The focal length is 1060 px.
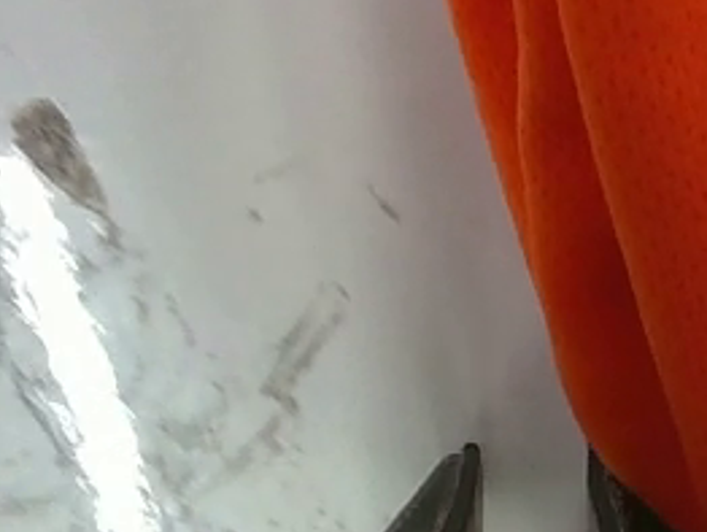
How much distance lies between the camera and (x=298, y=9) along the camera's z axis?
0.136m

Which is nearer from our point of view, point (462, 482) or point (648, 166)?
point (648, 166)

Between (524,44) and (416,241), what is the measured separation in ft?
0.110

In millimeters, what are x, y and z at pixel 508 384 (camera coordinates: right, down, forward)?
(22, 17, 148)

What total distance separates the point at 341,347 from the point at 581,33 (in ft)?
0.187

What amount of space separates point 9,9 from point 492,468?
86 mm

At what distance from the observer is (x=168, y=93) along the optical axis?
139mm

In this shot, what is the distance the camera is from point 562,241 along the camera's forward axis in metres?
0.126

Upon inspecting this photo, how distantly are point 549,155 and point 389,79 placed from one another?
0.084 feet

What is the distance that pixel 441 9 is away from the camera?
135 mm

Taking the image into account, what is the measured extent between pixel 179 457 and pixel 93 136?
4.5 cm

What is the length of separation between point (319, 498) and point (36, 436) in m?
0.039

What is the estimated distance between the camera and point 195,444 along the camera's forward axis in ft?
0.498

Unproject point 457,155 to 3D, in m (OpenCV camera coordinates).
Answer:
(0.014, -0.014, 0.140)

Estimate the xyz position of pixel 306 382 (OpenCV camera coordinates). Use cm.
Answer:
(-0.6, 1.6, 14.9)

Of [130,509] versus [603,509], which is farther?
[130,509]

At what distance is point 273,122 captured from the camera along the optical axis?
140 mm

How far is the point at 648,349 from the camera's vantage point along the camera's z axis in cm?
12.6

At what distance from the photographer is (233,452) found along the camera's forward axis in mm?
152

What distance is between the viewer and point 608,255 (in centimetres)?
12.5

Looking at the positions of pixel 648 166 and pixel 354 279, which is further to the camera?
pixel 354 279
